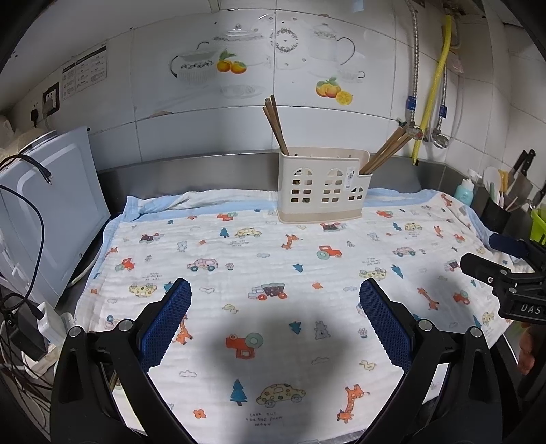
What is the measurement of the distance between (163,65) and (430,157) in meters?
0.833

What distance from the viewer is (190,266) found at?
321mm

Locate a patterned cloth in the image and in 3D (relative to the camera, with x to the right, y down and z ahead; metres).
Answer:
[266,266], at (-0.014, 0.073, 0.329)

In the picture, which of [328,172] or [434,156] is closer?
[328,172]

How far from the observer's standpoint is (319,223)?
433 mm

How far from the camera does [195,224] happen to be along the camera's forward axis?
1.367ft

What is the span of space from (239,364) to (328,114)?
524 millimetres

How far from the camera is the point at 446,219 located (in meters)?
0.459

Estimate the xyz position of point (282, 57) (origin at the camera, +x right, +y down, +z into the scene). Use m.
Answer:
(0.015, -0.360, 0.364)

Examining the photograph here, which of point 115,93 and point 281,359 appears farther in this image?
point 115,93

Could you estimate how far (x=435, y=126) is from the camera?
1.556 ft

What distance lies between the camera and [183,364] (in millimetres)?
186

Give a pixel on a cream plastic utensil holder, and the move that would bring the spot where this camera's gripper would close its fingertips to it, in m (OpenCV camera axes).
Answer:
[322,186], offset (0.090, -0.100, 0.259)

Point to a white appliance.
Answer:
[51, 212]

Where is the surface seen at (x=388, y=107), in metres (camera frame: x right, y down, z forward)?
(0.310, -0.312, 0.457)

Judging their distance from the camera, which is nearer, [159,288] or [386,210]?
[159,288]

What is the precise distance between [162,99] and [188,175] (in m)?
0.196

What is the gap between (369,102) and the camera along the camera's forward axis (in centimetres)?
44.7

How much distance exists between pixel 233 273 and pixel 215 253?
0.058m

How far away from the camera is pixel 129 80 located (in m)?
0.315
